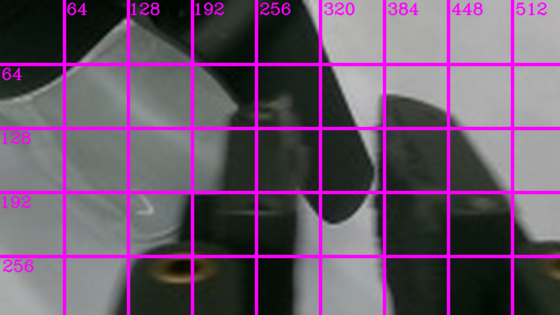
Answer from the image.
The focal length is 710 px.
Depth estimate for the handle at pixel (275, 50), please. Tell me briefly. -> Estimated at 9.5cm.
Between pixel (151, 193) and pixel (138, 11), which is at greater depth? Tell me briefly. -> Pixel (151, 193) lies farther out.
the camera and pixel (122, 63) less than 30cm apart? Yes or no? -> yes
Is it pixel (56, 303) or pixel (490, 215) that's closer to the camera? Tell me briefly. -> Pixel (490, 215) sits closer.
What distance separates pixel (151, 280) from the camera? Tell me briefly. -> Depth: 6.8cm.
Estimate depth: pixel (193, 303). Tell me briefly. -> It's roughly 6.5cm from the lens.
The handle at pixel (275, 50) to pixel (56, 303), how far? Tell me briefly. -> 10.7cm
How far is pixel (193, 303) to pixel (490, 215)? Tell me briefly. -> Close to 3.1cm.
